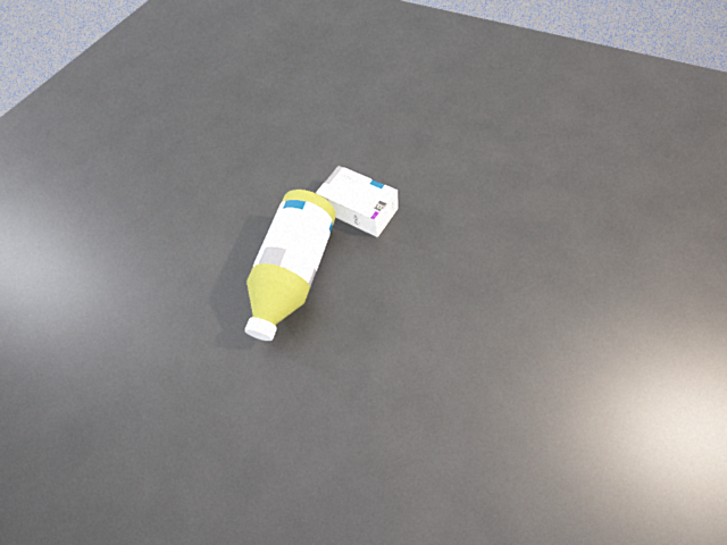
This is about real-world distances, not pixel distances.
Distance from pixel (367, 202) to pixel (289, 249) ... 5 inches
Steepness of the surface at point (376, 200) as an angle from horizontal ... 0 degrees
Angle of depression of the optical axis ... 61 degrees
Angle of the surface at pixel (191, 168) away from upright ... 90 degrees
